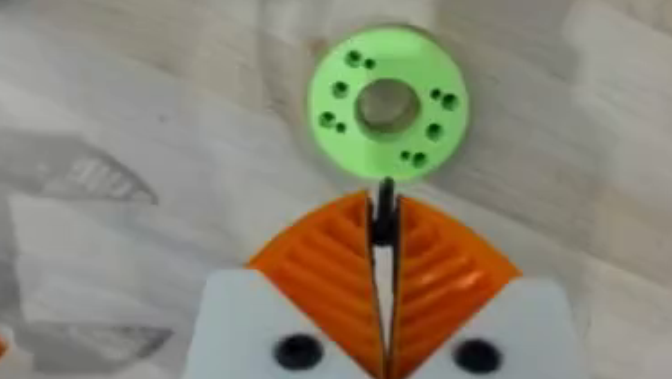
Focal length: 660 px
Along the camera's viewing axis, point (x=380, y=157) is 37.5 cm out.
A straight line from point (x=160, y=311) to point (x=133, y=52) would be 17.7 cm long.
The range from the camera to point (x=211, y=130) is 39.8 cm.
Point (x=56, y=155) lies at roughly 41.3 cm from the camera.
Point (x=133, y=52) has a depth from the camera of 38.3 cm.
